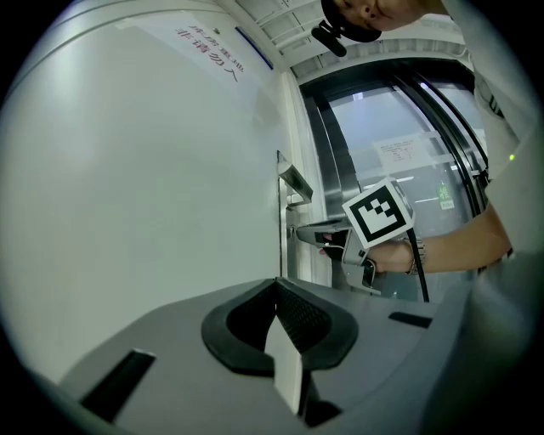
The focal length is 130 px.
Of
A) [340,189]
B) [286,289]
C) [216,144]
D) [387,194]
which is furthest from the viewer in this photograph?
[340,189]

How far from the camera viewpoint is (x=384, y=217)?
11.9cm

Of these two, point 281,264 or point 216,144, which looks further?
point 281,264

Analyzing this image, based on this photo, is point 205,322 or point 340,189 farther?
point 340,189

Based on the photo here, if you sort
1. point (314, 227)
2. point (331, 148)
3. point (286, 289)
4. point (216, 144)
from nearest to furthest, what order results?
point (286, 289), point (216, 144), point (314, 227), point (331, 148)

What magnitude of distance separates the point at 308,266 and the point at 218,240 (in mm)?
229

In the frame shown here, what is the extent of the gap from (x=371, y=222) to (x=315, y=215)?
222mm

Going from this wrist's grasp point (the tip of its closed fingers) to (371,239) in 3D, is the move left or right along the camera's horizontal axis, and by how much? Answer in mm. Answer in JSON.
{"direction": "right", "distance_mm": 110}

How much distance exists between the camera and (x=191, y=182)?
12.2 cm

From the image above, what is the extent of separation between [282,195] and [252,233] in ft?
0.399

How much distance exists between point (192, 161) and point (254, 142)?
14.3 centimetres

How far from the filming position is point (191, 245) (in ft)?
0.372

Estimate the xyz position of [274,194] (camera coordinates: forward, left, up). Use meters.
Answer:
(0.259, -0.003, 0.044)

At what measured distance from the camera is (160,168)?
0.094 m

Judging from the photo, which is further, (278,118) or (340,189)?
(340,189)

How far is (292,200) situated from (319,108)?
1.124m

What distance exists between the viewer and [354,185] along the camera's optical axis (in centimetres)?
63.4

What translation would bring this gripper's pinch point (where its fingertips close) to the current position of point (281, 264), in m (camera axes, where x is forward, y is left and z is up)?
(0.129, -0.009, -0.040)

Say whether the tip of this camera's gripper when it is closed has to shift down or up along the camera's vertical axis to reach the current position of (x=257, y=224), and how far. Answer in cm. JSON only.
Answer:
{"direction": "up", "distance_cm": 4.0}

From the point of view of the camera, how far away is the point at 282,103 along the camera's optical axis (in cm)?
42.3

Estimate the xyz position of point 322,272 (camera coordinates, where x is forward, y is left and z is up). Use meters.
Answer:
(0.321, -0.135, -0.152)

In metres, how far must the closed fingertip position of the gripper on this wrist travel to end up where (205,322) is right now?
0.075

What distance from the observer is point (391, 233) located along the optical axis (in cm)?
11.5

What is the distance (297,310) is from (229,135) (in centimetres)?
23.1

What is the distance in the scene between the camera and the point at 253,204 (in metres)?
0.202

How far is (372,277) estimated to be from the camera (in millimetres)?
158

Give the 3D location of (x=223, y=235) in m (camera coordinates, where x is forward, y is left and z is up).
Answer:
(0.147, 0.059, -0.023)
